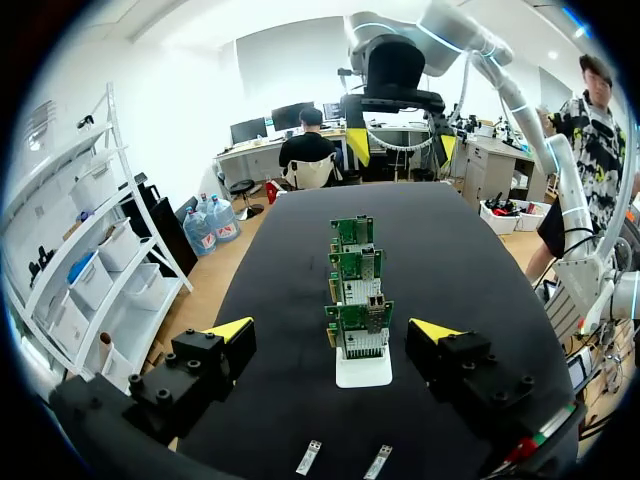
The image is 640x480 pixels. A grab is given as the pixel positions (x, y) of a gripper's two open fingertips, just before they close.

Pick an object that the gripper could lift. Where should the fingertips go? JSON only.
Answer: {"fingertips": [[315, 322], [403, 313]]}

